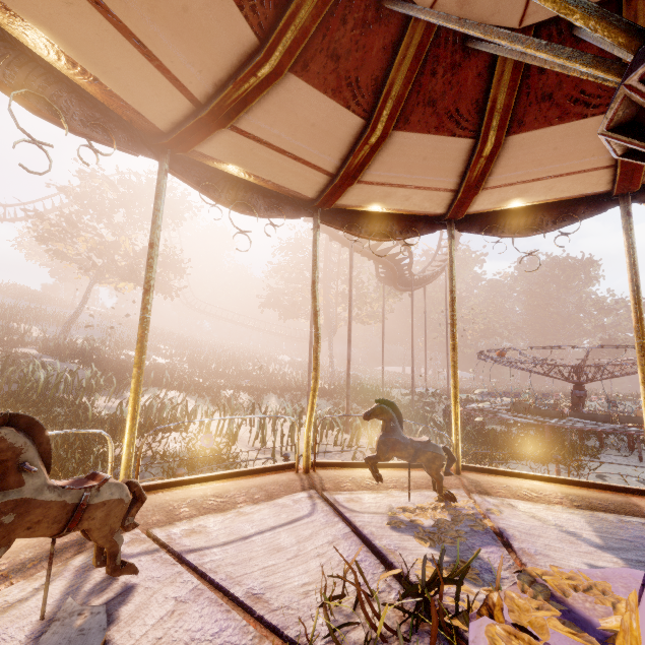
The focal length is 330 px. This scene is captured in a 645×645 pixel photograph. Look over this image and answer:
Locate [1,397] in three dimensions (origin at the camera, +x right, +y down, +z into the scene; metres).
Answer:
(-9.75, 2.29, 9.85)

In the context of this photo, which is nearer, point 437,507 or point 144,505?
point 144,505

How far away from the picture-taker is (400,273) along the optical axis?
20.3 metres

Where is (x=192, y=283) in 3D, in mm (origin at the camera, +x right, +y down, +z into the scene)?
(-23948, -7096, 59815)

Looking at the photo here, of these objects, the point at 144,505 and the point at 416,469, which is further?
the point at 416,469

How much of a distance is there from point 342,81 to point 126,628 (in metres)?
3.76

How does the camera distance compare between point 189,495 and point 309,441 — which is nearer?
point 189,495

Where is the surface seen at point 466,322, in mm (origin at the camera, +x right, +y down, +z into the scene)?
(34960, 14, 78873)

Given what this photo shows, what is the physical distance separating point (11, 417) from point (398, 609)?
217 cm

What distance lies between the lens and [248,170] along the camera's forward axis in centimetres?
362

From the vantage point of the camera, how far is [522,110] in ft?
9.34

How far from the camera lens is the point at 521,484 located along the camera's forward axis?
382cm

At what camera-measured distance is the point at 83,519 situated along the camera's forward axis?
1719 millimetres

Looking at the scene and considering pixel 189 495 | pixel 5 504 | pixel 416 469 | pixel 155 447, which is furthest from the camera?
pixel 155 447

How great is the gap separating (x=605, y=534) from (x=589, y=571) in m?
2.17

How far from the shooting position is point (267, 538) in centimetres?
253

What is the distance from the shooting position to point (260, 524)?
8.98ft

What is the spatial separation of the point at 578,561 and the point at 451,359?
232 cm

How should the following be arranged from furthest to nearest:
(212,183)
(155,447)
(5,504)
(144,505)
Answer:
(155,447), (212,183), (144,505), (5,504)

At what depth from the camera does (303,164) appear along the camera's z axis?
3.43 meters

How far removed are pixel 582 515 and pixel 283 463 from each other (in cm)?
311

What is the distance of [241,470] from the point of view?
3665 mm

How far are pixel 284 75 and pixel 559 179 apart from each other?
3.07 m
